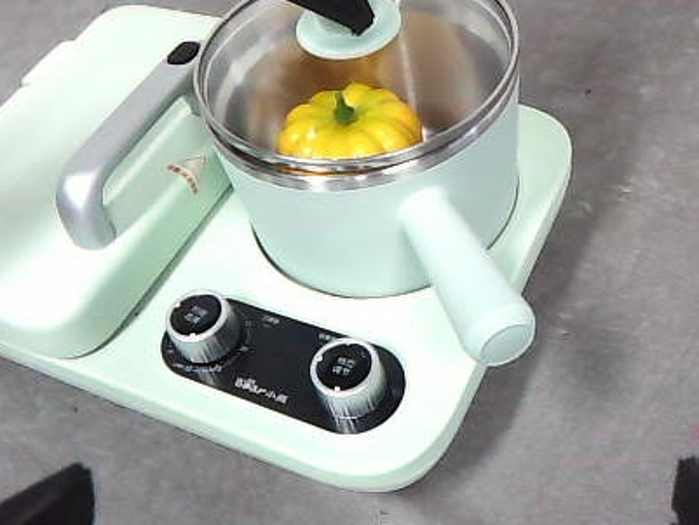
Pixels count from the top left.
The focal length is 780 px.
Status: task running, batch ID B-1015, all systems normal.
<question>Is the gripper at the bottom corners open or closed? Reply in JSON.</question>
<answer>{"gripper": "open"}</answer>
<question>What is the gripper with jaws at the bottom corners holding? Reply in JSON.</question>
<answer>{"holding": null}</answer>
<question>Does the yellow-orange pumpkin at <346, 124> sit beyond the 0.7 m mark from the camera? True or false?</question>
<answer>False</answer>
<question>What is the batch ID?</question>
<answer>Batch ID B-1015</answer>
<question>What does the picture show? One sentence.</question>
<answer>A mint-green cooking appliance with two knobs sits on a grey surface, with a glass-lidded pot on it that has a yellow pumpkin inside.</answer>
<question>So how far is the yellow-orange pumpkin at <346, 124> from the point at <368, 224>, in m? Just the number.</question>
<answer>0.079</answer>
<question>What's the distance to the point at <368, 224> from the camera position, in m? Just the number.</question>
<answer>0.359</answer>
